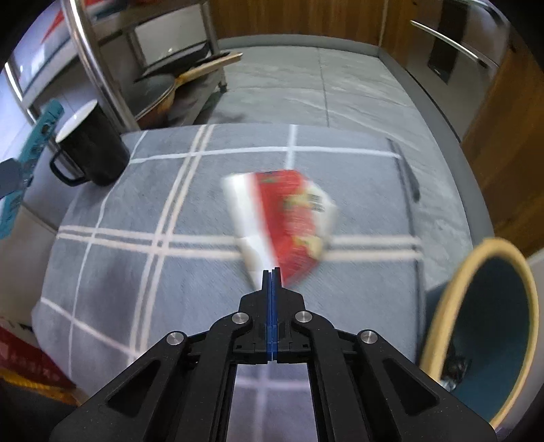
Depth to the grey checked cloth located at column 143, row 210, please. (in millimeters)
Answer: 208 mm
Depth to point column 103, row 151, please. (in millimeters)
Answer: 202 mm
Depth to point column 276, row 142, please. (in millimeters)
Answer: 239 mm
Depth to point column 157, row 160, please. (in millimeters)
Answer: 243 mm
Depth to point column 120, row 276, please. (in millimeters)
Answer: 174 mm
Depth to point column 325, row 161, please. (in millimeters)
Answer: 221 mm
